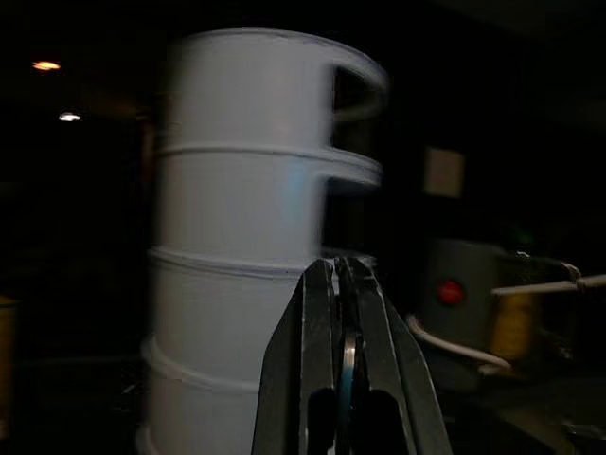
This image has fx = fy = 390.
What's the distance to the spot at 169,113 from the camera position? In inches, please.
14.6 in.
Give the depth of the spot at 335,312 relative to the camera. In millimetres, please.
86 mm.
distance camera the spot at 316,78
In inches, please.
13.8 in.
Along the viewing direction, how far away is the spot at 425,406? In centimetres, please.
6.5 cm.
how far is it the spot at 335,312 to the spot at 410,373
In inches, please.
0.9 in.
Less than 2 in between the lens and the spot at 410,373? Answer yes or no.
No.
